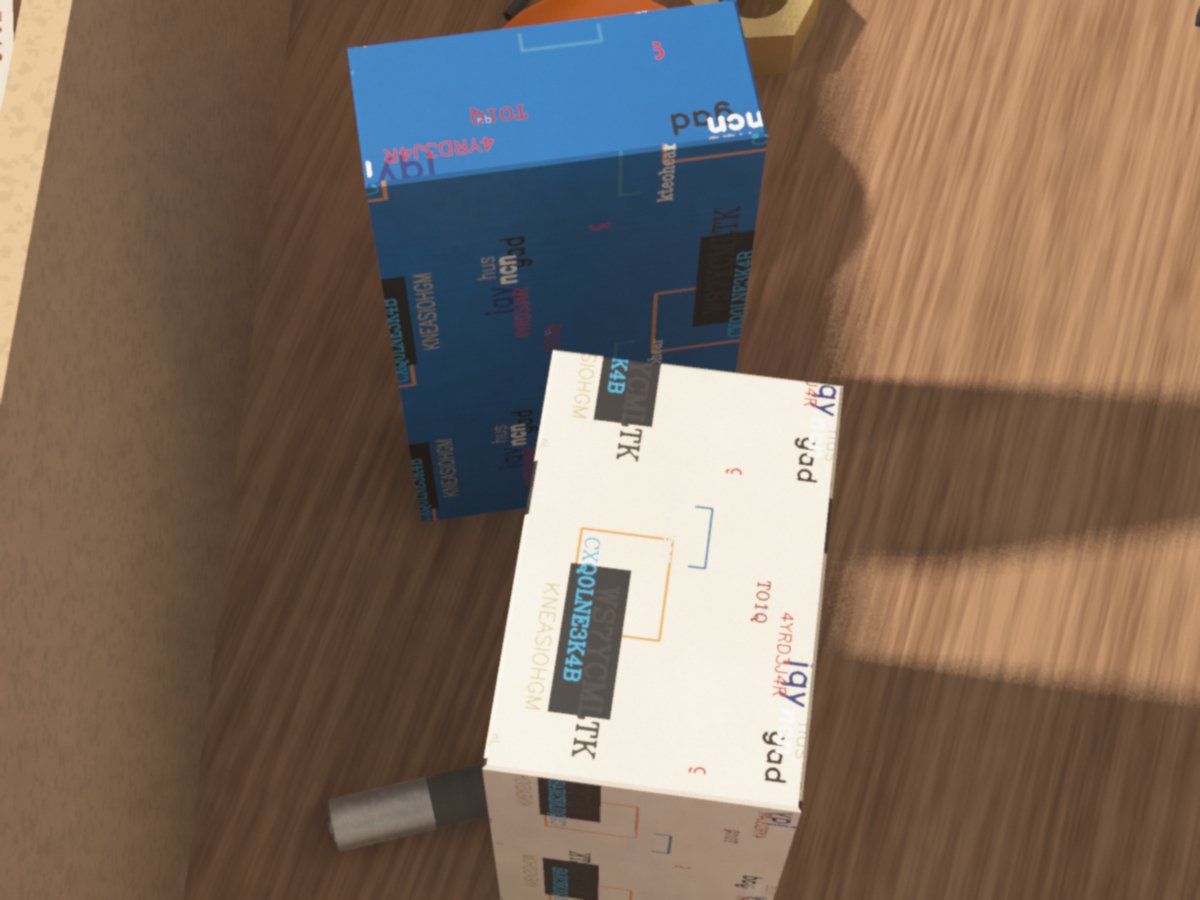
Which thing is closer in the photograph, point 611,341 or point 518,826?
point 518,826

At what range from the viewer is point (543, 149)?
1.504 feet

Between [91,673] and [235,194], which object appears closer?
[91,673]

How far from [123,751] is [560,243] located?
155 millimetres

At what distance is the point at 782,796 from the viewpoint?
41.2cm

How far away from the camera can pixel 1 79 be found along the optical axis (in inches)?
22.79

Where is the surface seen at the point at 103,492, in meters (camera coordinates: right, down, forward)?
(-0.108, 0.009, 0.461)

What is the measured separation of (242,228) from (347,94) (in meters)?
0.08

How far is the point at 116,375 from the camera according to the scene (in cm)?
46.9

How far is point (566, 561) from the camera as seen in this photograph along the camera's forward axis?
1.424ft

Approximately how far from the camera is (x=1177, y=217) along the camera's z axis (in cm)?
66.1

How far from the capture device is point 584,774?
0.41 meters

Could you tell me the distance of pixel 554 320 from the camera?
51.9cm

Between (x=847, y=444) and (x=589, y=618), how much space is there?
21.3 cm

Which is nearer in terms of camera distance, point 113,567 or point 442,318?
point 113,567

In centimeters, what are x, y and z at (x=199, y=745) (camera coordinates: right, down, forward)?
(-11.0, 8.1, 57.9)

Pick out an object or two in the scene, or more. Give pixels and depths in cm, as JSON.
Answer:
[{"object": "box", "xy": [553, 220], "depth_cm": 47.8}]

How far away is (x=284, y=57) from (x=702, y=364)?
0.21 metres
